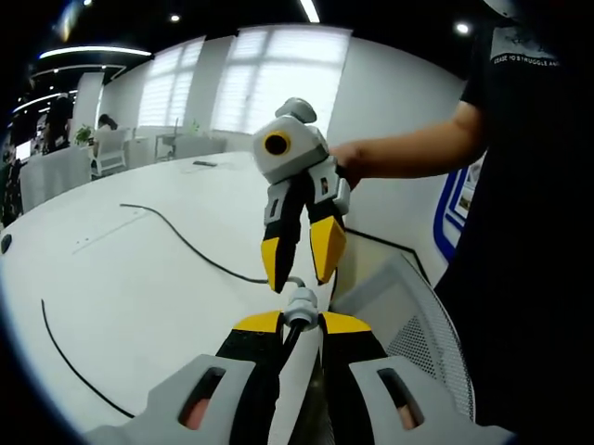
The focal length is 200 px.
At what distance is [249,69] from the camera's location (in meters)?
2.138

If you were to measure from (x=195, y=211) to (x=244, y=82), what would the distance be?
2.650 meters

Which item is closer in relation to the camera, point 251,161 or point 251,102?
point 251,161

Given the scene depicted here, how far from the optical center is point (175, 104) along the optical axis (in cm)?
259.0

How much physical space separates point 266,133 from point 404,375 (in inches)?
8.45

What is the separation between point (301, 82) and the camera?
2.075 metres

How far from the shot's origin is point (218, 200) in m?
0.691

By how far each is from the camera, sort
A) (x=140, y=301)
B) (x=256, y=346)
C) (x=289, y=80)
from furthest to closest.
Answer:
1. (x=289, y=80)
2. (x=140, y=301)
3. (x=256, y=346)

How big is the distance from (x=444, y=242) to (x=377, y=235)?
38.78 inches

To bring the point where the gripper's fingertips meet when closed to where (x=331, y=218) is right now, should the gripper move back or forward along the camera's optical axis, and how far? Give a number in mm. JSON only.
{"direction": "forward", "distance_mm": 41}

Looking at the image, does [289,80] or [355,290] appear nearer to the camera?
[355,290]

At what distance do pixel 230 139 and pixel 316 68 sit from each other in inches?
62.80

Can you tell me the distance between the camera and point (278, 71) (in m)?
2.075

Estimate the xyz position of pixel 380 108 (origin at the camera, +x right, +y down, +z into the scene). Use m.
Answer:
(0.979, -1.410, 1.938)

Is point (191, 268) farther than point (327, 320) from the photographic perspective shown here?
Yes

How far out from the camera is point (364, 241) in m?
2.540

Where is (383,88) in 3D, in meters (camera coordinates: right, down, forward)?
(1.024, -1.665, 1.827)

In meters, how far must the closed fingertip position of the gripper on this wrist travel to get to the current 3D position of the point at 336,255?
0.053

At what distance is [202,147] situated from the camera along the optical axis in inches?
62.35

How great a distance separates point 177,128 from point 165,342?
3776mm

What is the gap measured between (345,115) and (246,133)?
1377 mm

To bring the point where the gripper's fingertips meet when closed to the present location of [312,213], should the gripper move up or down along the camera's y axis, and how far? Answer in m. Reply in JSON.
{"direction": "up", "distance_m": 0.068}

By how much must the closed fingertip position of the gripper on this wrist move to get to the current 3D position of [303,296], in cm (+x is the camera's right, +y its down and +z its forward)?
(-0.2, -1.1, 0.7)

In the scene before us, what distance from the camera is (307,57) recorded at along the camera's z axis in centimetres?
190.7

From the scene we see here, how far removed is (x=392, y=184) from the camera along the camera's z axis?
2.251 m

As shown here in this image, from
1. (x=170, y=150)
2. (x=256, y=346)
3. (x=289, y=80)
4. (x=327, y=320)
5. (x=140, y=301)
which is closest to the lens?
(x=256, y=346)

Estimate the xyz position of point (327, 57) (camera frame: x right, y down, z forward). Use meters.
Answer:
(0.350, -2.163, 1.858)
